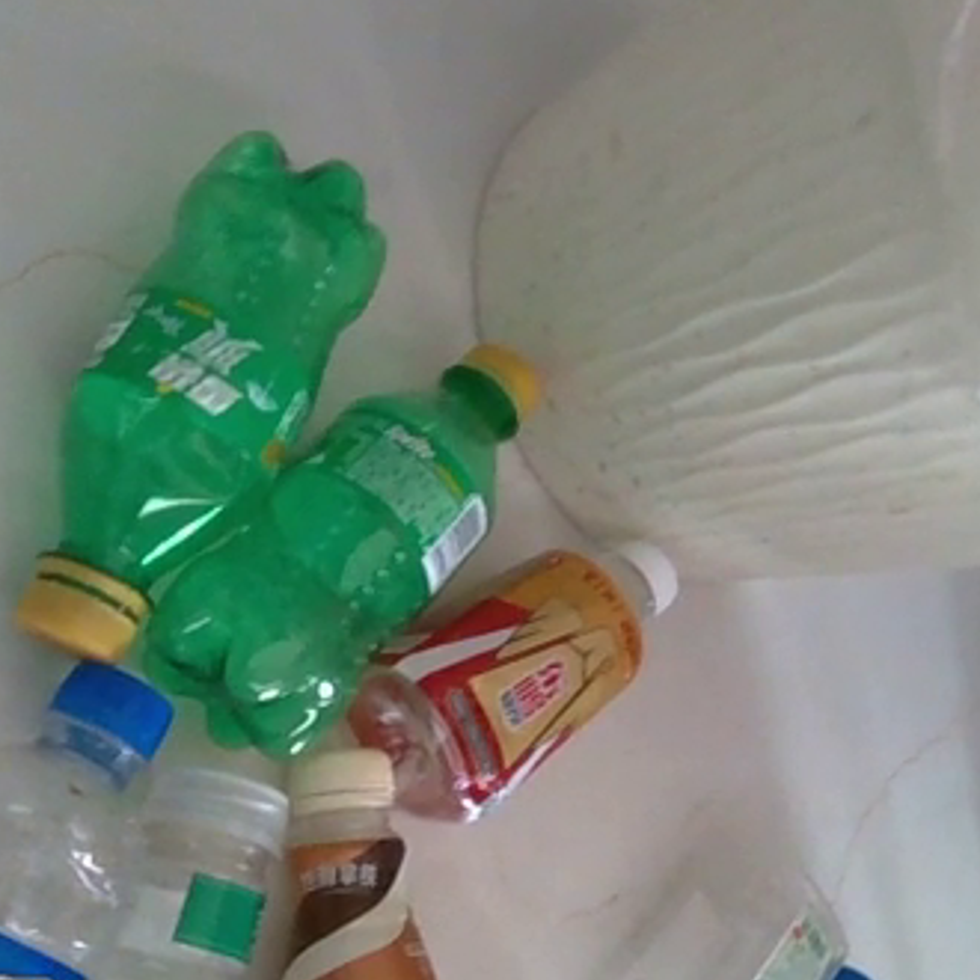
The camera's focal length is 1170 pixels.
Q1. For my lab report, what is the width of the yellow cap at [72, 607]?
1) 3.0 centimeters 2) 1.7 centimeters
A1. 1

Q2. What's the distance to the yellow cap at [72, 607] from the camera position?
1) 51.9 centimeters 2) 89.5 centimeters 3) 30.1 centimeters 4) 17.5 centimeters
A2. 3

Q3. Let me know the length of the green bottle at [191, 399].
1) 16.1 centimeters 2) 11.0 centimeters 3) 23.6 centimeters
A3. 1

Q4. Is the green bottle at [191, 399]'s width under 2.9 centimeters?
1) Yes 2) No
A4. 2

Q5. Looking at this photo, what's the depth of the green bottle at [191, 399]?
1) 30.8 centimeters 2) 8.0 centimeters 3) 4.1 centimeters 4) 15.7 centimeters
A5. 1

